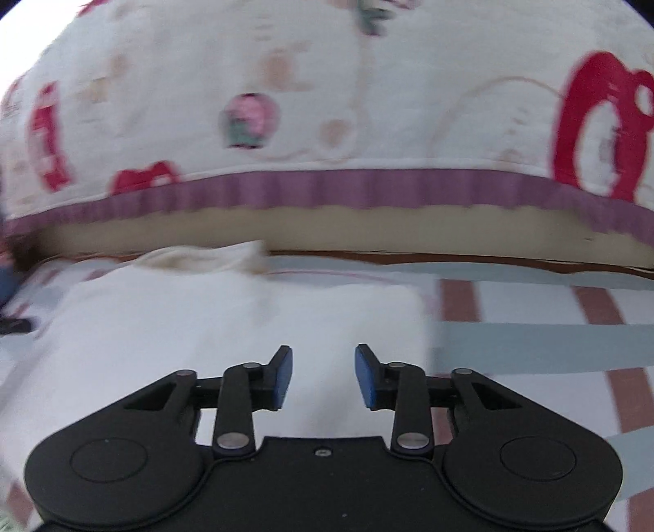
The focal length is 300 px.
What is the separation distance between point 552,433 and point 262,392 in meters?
0.08

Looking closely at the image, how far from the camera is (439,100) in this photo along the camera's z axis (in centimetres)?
24.8

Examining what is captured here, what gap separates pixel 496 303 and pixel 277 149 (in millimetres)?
287

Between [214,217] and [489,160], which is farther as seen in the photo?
[214,217]

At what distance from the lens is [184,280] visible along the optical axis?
0.32m

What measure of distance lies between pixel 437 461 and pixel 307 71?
33.1cm

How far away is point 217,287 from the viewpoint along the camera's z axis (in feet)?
0.97

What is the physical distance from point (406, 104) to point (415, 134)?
33 millimetres

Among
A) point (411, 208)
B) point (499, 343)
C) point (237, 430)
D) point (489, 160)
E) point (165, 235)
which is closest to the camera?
point (237, 430)

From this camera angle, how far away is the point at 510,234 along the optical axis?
12.54 inches

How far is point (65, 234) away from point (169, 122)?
0.49 metres

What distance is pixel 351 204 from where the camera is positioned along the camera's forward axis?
35.4 centimetres

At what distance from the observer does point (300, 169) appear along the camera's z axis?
1.108ft

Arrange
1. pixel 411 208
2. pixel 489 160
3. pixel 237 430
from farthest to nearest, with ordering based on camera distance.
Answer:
pixel 411 208 > pixel 489 160 > pixel 237 430

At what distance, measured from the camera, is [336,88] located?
265 mm

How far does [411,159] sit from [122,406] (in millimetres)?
326

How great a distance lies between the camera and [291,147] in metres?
0.32

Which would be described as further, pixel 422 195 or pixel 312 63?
pixel 422 195

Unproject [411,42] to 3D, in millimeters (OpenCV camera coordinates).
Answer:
(85, -233, 215)

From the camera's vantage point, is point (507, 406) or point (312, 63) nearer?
point (507, 406)

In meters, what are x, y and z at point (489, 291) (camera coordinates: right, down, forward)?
(0.163, 0.008, 0.267)

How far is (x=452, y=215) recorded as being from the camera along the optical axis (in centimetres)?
33.1

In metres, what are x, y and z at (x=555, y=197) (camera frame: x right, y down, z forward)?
(0.277, -0.102, 0.272)
